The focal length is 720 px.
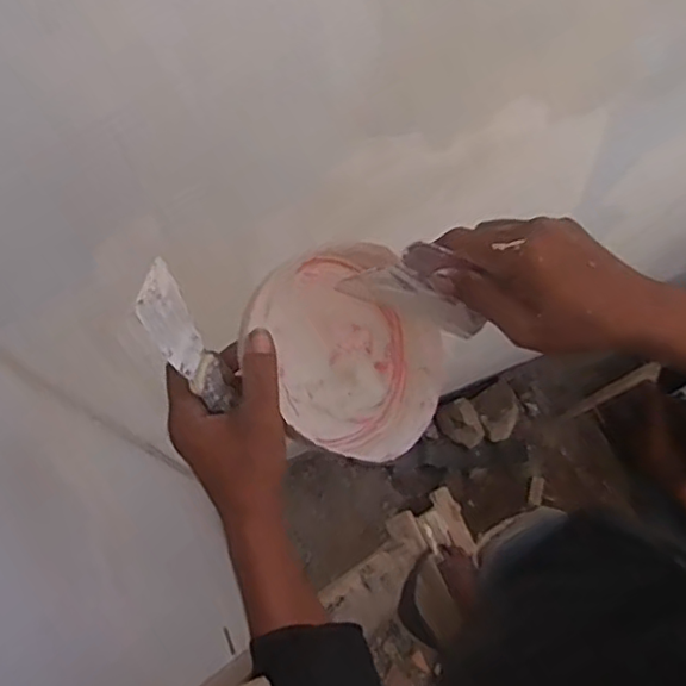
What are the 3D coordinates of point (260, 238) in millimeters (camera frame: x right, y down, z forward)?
(-90, -114, 786)

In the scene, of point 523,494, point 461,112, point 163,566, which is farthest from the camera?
point 523,494

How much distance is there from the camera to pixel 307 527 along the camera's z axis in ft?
7.807

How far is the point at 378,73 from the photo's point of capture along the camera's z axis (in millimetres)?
643

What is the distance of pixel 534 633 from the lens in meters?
0.446

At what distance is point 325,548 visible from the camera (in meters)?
2.375

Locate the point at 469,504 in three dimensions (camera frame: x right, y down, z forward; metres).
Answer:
(0.430, 0.547, 2.443)

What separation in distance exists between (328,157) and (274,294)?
0.776ft

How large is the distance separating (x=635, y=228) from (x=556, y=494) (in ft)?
3.465

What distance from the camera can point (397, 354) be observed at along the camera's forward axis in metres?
0.623

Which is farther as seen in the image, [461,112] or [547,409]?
[547,409]

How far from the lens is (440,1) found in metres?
0.582

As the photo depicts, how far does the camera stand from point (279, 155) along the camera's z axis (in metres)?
0.708

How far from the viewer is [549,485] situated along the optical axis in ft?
7.958

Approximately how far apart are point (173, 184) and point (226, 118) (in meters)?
0.088

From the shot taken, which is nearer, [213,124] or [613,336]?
[613,336]

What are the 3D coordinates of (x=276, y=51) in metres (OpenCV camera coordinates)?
(-0.053, -0.232, 0.574)

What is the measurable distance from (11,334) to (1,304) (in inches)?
4.13

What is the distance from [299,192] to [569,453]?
202.6 centimetres

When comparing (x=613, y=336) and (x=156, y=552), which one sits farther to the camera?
(x=156, y=552)

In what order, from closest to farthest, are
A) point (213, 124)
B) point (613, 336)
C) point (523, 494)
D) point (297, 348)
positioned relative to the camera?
point (613, 336) < point (297, 348) < point (213, 124) < point (523, 494)

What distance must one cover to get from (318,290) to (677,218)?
4.486 feet

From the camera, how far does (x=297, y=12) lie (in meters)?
0.536
